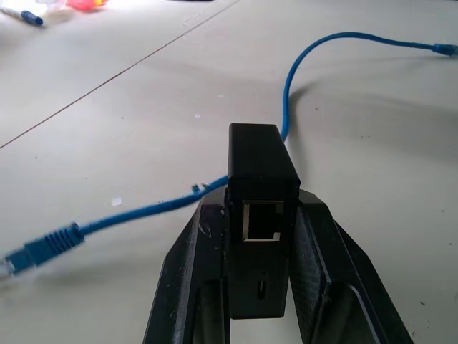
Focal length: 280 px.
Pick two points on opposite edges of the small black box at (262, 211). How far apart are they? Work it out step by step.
Real span ≈ 6.8 cm
Edge pixels: (259, 317), (265, 125)
Apparent span = √((265 - 259)² + (317 - 125)²) = 192 px
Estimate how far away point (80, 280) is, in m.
0.127
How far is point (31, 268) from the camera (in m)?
0.131
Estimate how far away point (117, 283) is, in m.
0.125
